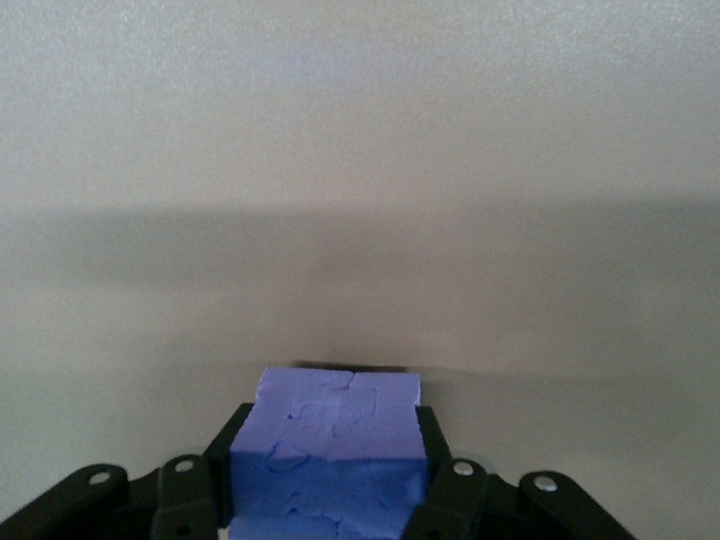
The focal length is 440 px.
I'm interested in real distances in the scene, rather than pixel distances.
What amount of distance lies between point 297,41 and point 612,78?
0.346 ft

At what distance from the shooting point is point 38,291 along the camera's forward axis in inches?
7.19

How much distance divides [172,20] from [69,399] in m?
0.17

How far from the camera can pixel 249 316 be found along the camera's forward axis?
18.0cm

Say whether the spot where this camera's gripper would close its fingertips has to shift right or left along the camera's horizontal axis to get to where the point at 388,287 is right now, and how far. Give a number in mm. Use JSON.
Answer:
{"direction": "right", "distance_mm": 20}

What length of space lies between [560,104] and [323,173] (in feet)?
0.28

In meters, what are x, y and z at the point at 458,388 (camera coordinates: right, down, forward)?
(0.040, 0.048, 0.183)

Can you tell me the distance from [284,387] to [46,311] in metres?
0.11

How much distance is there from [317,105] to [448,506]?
12.8cm

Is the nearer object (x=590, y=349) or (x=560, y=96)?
(x=560, y=96)

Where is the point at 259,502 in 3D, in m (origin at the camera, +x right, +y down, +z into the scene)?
(-0.031, 0.067, 0.127)

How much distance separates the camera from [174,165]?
0.16 metres

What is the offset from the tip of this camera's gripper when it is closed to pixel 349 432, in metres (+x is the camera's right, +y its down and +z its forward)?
(0.006, -0.012, -0.026)

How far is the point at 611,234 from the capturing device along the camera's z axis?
16.0 centimetres

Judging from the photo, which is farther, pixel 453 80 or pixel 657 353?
pixel 657 353

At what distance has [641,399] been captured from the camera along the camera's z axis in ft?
0.59

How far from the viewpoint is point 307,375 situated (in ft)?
0.56

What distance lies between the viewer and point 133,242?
6.80 inches

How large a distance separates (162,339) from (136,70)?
0.10 meters

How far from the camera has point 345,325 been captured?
0.585ft

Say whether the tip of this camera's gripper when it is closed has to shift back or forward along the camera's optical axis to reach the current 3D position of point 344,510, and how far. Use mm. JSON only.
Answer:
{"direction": "back", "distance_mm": 37}

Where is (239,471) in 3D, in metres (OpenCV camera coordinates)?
(-0.036, 0.058, 0.126)

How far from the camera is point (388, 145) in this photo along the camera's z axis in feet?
0.51

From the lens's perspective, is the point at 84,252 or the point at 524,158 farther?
the point at 84,252

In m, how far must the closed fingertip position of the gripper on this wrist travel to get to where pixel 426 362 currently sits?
0.05
